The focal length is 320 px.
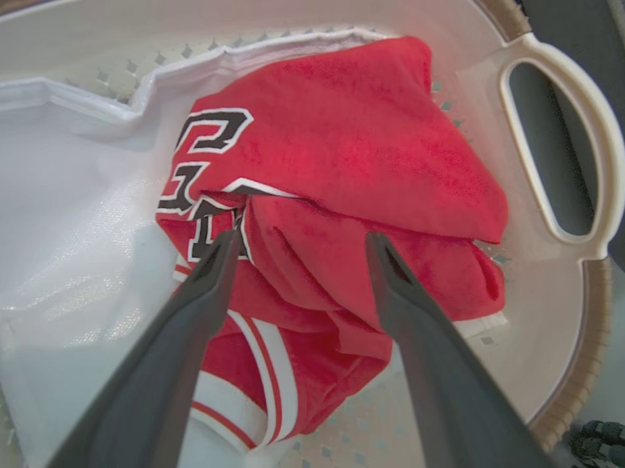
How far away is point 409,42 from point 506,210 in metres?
0.106

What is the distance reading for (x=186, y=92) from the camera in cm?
14.3

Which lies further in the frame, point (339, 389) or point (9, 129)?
point (339, 389)

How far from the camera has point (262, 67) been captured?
0.476ft

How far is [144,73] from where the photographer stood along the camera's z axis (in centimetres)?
12.4

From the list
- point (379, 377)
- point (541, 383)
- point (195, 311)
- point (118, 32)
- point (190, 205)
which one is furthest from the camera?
point (379, 377)

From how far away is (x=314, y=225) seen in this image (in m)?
0.137

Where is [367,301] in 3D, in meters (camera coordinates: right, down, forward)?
(0.025, 0.031, 0.149)

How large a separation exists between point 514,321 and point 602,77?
25.3 cm

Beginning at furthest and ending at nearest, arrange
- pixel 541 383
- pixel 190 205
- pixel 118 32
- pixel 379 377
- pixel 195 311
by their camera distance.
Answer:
pixel 379 377 > pixel 541 383 > pixel 190 205 > pixel 118 32 > pixel 195 311

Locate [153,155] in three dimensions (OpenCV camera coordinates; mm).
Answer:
(-83, -41, 159)

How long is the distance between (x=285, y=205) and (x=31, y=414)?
0.151 m

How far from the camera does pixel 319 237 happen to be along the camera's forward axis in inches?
5.44

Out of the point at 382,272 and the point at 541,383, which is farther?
the point at 541,383

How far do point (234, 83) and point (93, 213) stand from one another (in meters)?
0.098

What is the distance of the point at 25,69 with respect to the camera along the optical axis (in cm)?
9.4

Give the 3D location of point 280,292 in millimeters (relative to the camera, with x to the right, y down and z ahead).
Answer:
(-16, 29, 155)

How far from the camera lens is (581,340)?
16.5 centimetres

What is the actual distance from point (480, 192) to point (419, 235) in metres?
0.040

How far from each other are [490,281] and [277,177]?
0.135m

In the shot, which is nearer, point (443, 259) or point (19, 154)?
point (19, 154)

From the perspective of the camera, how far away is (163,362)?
6.4 centimetres

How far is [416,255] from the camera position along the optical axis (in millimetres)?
172
